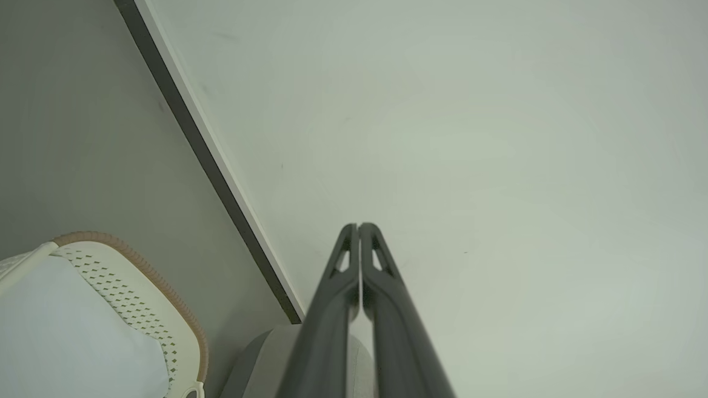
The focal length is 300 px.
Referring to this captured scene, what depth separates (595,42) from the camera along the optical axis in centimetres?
50.8

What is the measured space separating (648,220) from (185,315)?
982 mm

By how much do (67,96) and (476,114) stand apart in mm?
711

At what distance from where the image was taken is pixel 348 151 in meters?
0.667

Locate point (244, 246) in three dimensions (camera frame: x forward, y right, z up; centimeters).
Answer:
(83.0, -30.9, -13.4)

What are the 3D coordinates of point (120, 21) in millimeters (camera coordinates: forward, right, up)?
(555, -451, 344)

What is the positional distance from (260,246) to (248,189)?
181 mm

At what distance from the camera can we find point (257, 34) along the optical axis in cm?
56.4

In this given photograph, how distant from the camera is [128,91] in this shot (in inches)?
21.84

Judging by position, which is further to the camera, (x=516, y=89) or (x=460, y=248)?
(x=460, y=248)

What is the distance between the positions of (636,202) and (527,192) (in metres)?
0.248

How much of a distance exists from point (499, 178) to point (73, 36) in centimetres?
84.1

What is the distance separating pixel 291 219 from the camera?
0.780 metres

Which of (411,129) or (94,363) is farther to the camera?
(411,129)

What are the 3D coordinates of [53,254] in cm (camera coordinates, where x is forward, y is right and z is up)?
(32.6, -35.1, -6.4)

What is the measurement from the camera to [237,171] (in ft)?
2.370

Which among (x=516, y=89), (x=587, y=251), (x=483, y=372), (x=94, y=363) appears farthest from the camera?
(x=483, y=372)

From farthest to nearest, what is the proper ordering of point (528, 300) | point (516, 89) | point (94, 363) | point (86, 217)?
1. point (528, 300)
2. point (516, 89)
3. point (86, 217)
4. point (94, 363)

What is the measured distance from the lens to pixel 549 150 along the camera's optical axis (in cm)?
61.7

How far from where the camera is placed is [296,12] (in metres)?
0.540

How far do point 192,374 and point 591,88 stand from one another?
0.853m

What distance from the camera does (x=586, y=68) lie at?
0.531 meters

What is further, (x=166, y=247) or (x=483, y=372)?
(x=483, y=372)
